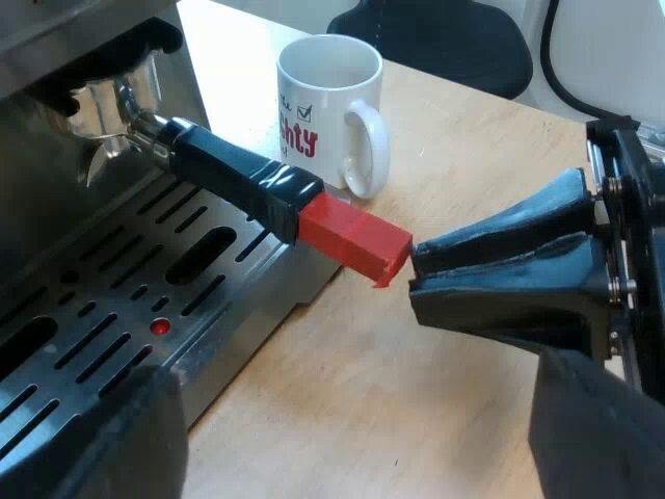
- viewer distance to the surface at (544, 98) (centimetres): 143.6
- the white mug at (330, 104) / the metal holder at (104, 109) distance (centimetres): 20.1
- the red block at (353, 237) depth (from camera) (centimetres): 25.6
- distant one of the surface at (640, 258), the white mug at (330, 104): white mug at (330, 104)
